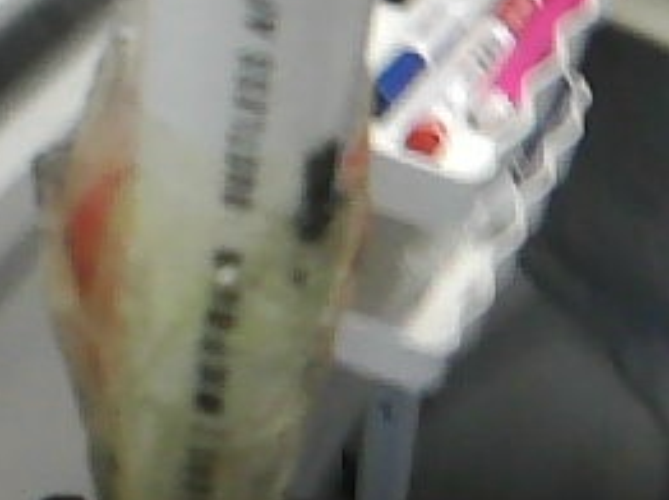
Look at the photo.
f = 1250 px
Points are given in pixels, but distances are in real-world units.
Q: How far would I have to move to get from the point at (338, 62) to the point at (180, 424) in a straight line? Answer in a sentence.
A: The Euclidean distance from the point at (338, 62) to the point at (180, 424) measures 1.1 inches.
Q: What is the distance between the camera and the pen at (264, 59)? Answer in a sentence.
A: The range from the camera to the pen at (264, 59) is 2.5 inches.
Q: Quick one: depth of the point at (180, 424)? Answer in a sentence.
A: Along the camera's viewing axis, the point at (180, 424) is 3.1 inches out.
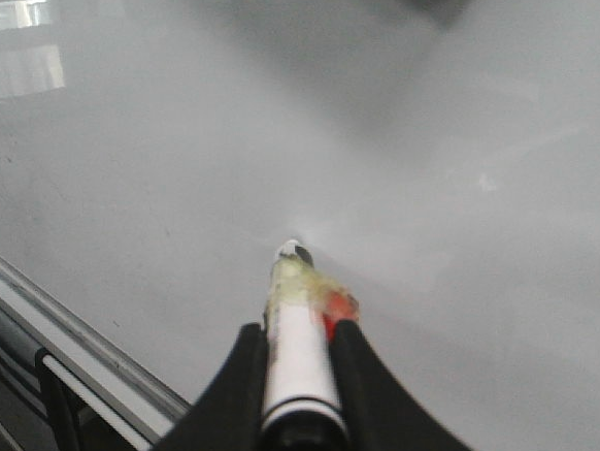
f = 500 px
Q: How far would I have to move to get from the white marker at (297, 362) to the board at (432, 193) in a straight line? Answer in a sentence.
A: The Euclidean distance from the white marker at (297, 362) to the board at (432, 193) measures 3.8 inches.
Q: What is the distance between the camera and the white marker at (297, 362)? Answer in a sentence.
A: The range from the camera to the white marker at (297, 362) is 3.6 inches.
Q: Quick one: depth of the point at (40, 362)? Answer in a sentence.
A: Along the camera's viewing axis, the point at (40, 362) is 20.5 inches out.
